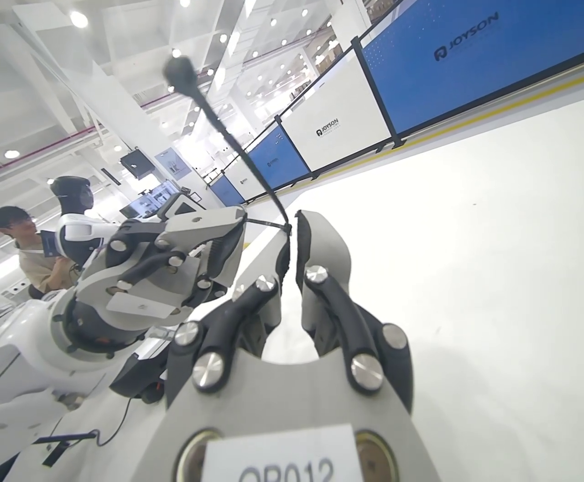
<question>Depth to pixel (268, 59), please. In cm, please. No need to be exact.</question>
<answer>705 cm</answer>
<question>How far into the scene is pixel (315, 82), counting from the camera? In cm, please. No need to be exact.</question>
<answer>225 cm</answer>
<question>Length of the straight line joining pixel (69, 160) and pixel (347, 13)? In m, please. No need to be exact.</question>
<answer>9.59 m</answer>
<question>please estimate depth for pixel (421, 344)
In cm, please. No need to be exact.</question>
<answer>18 cm</answer>
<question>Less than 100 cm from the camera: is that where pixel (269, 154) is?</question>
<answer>No</answer>
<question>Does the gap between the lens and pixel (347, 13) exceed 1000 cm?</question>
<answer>No</answer>
